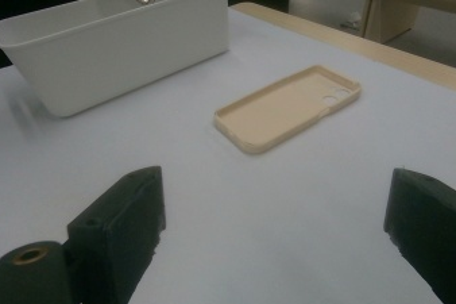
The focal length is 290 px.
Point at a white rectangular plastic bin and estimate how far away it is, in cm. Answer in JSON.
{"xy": [116, 46], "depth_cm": 33.7}
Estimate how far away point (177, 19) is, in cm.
36.6
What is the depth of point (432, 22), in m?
2.100
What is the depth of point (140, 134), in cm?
32.3
